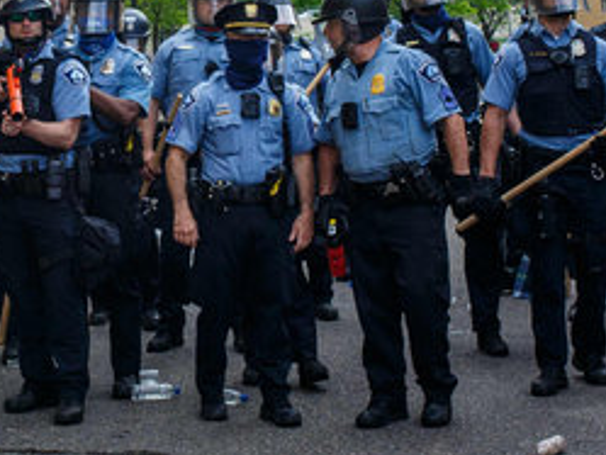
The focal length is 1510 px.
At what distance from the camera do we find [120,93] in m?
8.32

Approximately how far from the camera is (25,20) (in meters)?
7.28

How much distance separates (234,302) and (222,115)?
2.99 feet

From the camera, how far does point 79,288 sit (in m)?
7.36

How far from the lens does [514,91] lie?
788cm

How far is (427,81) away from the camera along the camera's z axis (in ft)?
23.1

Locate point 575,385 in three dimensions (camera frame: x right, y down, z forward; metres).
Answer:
(1.41, 0.82, 7.95)

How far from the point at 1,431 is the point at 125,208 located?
181cm

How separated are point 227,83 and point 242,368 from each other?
2.06 m

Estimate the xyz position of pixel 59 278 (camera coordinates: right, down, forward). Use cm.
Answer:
(-119, 25, 732)

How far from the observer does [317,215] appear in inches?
290

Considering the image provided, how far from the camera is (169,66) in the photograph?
30.2 ft

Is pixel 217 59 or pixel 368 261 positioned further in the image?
pixel 217 59

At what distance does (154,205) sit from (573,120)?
2.82 metres

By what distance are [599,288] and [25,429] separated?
303 centimetres

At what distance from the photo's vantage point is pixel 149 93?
857 centimetres

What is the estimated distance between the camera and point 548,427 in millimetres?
7031

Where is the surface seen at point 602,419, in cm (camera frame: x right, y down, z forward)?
(139, 90, 714)

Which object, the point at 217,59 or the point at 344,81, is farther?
the point at 217,59

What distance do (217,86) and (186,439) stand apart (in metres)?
1.70

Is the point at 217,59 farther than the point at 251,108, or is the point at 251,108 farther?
the point at 217,59
